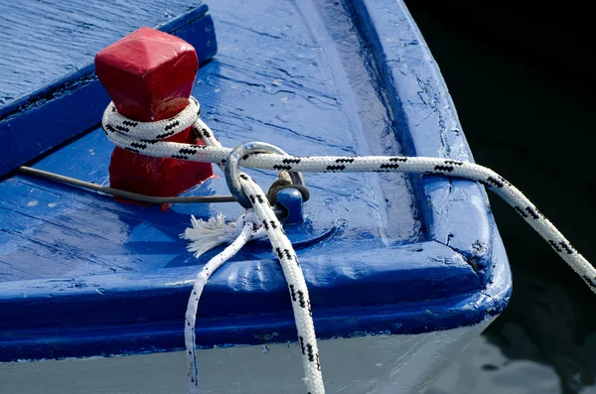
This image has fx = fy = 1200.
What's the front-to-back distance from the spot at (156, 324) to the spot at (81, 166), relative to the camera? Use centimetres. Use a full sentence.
The depth of the spot at (81, 166) minus the depth of the spot at (156, 324) comes out to 17.0 cm.
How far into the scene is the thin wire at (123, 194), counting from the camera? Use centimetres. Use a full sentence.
The z-distance from the camera to the thin wire at (123, 194) is 104.4 cm.
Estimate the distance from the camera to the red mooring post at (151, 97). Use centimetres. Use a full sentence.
The red mooring post at (151, 97) appears at a camera distance of 98.4 cm.
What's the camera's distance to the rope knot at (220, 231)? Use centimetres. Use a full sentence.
In camera coordinates, the rope knot at (220, 231) has a depth of 99.5 cm.
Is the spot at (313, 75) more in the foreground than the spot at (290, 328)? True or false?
False.
